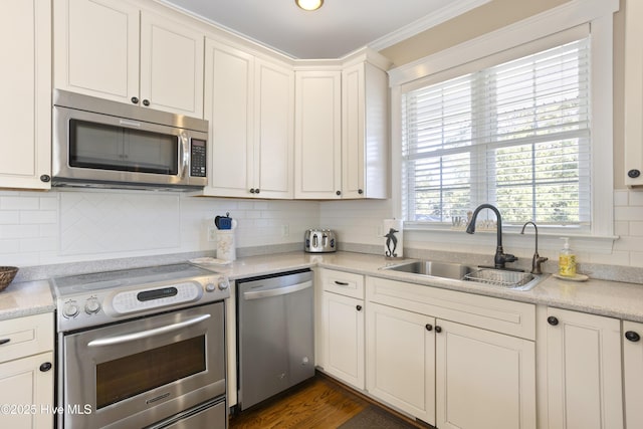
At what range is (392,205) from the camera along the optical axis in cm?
266

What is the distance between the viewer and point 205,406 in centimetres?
173

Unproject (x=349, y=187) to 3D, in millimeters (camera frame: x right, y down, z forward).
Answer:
(225, -221, 2564)

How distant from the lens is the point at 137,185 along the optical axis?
6.17ft

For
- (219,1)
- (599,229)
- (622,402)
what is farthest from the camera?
(219,1)

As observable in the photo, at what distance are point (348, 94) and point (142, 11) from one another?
147cm

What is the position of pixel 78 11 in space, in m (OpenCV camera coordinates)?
(-1.26, -1.05, 1.64)

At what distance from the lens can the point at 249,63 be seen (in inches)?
92.7

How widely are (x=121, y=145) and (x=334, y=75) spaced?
1.68 metres

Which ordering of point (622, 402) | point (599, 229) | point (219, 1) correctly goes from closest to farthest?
point (622, 402) < point (599, 229) < point (219, 1)

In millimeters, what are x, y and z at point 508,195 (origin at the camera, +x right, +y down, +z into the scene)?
(1215, -124, 2045)

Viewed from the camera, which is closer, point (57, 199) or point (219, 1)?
point (57, 199)

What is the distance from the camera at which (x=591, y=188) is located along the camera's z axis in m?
1.73

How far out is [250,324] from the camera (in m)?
1.95

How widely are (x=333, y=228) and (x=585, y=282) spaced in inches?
77.8

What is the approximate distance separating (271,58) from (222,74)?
49 cm

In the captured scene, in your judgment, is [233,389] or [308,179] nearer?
[233,389]

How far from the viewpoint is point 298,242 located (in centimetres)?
310

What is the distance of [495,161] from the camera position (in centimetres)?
211

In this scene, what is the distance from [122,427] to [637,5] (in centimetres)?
294

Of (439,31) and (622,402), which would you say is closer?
(622,402)

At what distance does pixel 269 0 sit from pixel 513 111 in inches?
70.4

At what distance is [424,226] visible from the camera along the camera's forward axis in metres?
2.47
